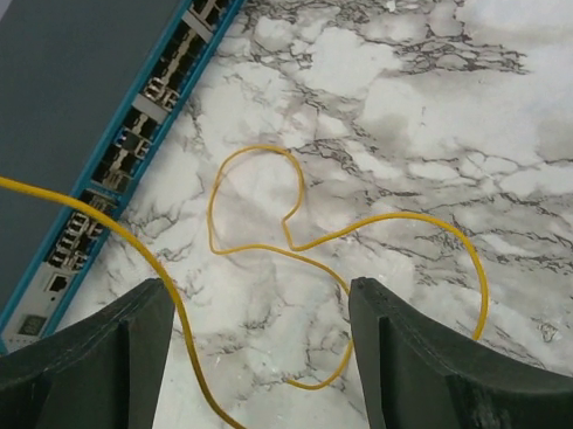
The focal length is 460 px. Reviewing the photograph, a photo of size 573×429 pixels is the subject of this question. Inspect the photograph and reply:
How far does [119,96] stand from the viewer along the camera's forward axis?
31.3cm

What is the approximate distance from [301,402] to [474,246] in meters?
0.11

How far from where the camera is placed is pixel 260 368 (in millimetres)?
238

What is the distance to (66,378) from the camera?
0.244 ft

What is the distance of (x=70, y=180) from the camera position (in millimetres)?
313

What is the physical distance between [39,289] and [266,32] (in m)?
0.24

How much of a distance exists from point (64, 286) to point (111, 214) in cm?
6.5

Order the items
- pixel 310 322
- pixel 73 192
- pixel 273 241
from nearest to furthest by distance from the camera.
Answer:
pixel 310 322
pixel 273 241
pixel 73 192

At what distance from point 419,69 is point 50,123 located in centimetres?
27.6

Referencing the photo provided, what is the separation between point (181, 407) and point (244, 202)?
0.407 feet

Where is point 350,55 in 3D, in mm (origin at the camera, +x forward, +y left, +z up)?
(273, -37, 93)

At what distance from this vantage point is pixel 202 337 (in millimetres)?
264

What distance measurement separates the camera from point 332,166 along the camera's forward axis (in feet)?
0.83

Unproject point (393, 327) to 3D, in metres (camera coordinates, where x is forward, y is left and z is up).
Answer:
(0.100, -0.023, -0.025)

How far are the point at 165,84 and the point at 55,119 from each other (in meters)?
0.10

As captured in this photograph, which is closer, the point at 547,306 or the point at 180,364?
the point at 547,306

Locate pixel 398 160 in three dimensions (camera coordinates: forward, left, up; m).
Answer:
(0.234, -0.056, 0.027)

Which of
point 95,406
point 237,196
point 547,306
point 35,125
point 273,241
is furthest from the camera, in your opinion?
point 35,125

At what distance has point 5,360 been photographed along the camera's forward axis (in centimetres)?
8.1

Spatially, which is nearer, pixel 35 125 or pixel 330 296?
pixel 330 296

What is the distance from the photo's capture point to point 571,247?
0.597 ft

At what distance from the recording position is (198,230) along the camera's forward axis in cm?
29.3

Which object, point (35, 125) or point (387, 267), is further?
point (35, 125)
